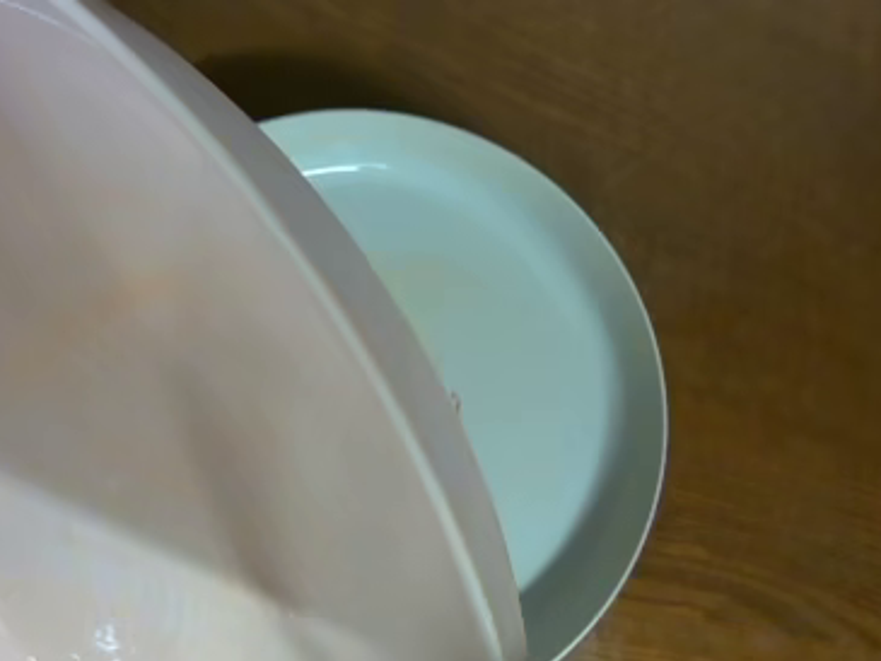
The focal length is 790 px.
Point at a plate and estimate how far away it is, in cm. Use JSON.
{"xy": [503, 273], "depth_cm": 26.3}
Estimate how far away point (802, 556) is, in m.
0.344
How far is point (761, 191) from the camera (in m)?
0.352
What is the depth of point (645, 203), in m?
0.325
